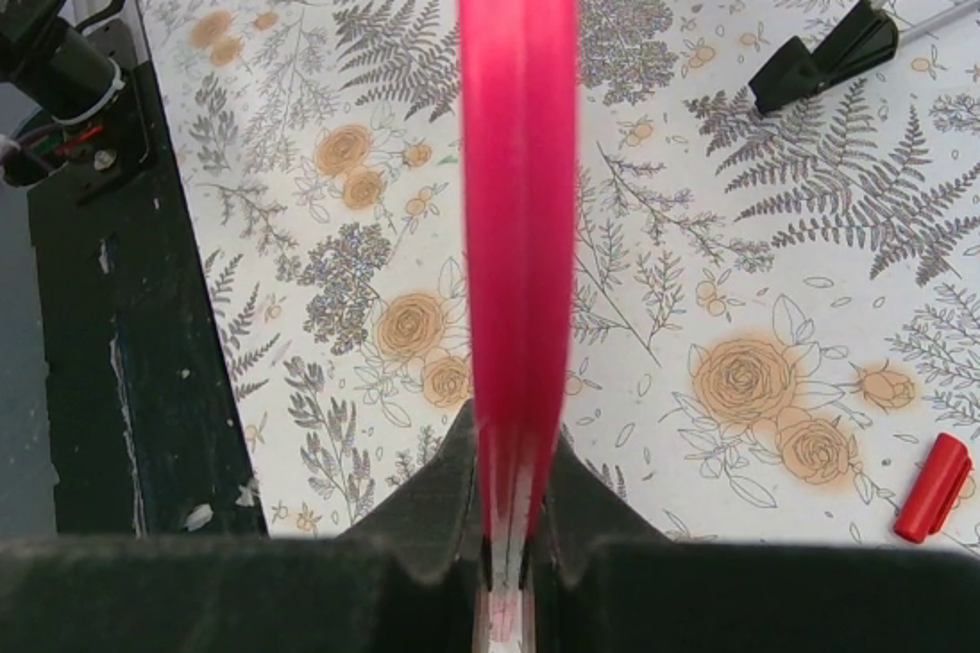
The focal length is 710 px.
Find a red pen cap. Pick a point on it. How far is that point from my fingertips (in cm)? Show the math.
Where the fingertips would meet: at (510, 419), depth ≈ 14.9 cm
Red pen cap: at (939, 482), depth ≈ 25.7 cm
Forward = object depth - fingertip depth = 25.7 - 14.9 = 10.8 cm
Right of the fingertips ≈ 15.8 cm
Down from the fingertips ≈ 3.8 cm
Distance = √(forward² + right² + down²) = √(10.8² + 15.8² + 3.8²) = 19.5 cm
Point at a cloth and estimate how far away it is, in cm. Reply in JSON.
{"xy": [828, 283], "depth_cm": 31.2}
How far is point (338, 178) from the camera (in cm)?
43.9
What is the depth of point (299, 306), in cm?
40.4
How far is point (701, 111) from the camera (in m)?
0.374
